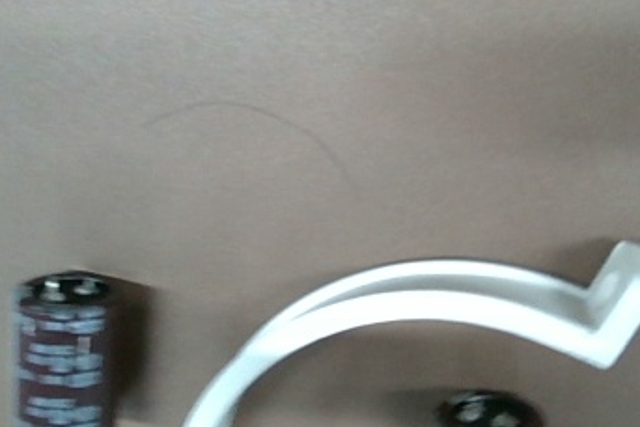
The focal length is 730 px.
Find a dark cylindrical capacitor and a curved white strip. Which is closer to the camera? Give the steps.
Dark cylindrical capacitor: pixel (62, 308), depth: about 19.6 cm
Curved white strip: pixel (590, 325), depth: about 17.6 cm
Depths: 17.6 < 19.6
Closer: curved white strip
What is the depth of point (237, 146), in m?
0.205
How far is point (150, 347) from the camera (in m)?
0.224
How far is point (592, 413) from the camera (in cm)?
20.6
